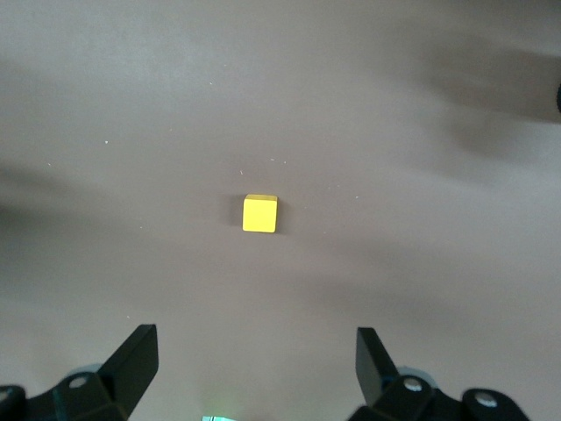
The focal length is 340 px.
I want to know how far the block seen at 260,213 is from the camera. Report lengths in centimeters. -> Roughly 51.6 cm
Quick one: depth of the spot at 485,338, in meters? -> Roughly 0.621 m
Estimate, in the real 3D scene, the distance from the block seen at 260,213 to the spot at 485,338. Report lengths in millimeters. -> Roughly 480 mm
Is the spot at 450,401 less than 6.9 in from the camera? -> Yes
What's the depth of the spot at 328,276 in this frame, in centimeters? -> Roughly 59.2 cm
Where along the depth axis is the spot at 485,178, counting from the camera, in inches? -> Roughly 21.9 in
